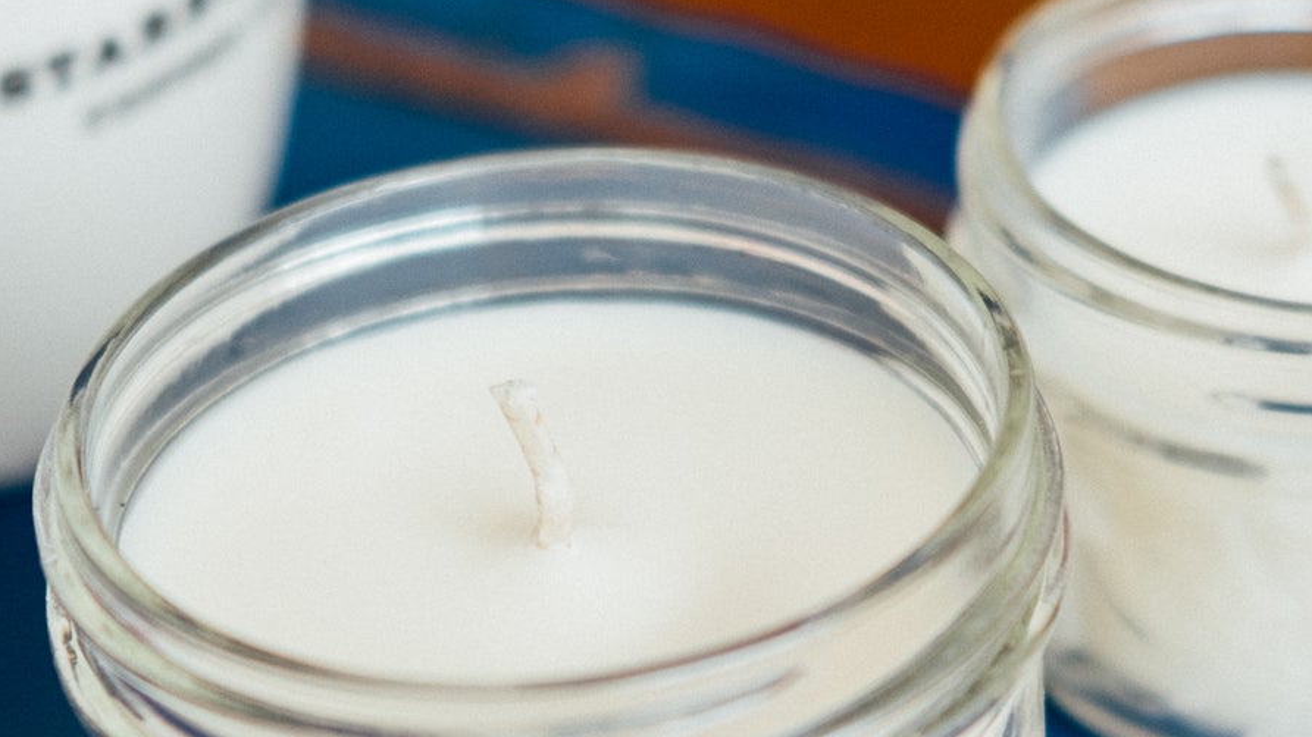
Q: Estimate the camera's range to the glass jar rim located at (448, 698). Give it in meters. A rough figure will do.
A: About 0.33 meters from the camera.
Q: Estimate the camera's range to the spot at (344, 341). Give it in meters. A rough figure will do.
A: About 0.38 meters from the camera.
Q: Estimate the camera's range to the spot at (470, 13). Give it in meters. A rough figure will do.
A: About 0.51 meters from the camera.
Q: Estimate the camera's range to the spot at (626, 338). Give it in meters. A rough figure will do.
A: About 0.38 meters from the camera.
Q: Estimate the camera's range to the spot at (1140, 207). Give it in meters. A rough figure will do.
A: About 0.42 meters from the camera.
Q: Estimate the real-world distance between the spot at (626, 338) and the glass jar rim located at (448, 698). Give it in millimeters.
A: Roughly 58 millimeters in a straight line.
